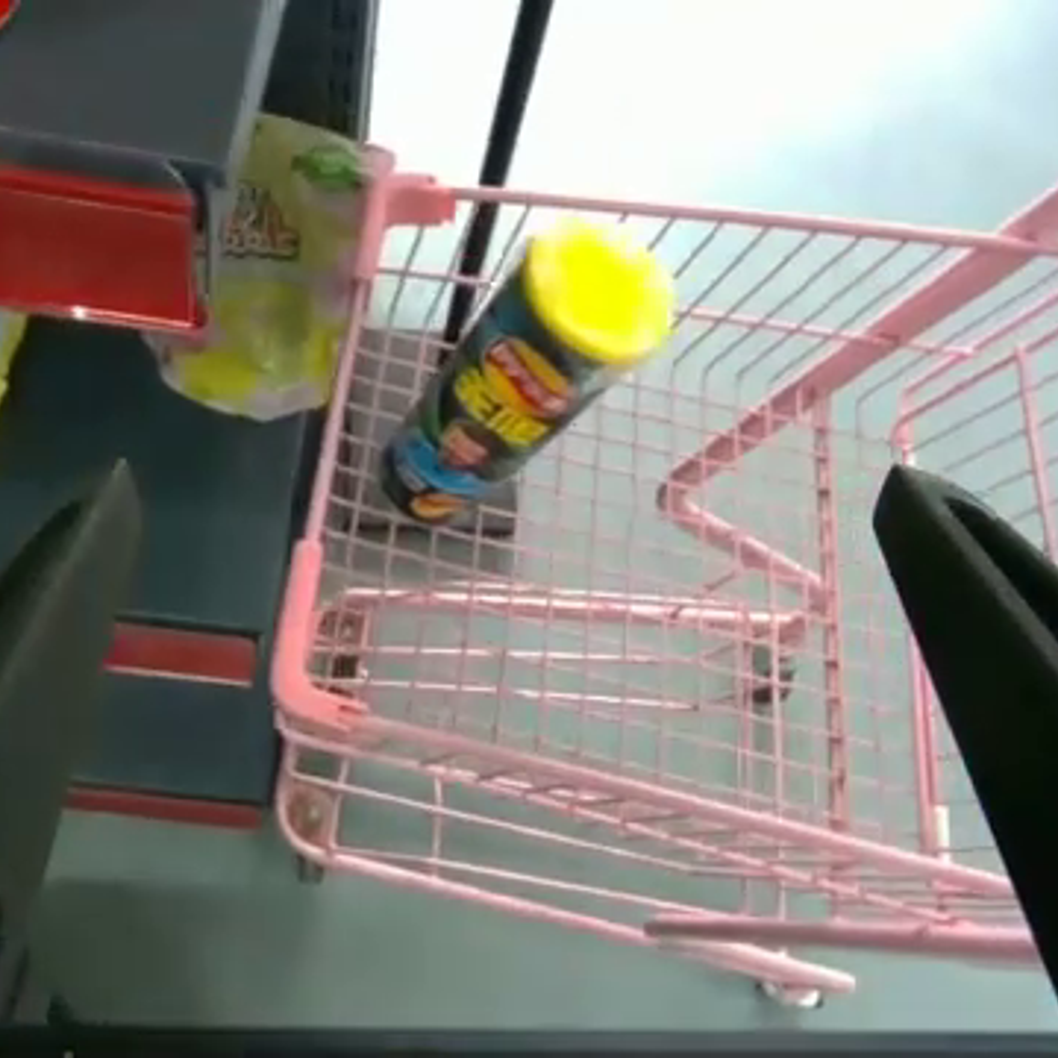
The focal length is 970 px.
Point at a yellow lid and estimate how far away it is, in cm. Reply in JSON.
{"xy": [598, 283], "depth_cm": 39.9}
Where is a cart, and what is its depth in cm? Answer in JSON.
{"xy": [639, 650], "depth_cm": 118.3}
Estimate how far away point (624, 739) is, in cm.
117.3
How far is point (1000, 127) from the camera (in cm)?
177.3
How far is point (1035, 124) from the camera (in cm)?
179.0
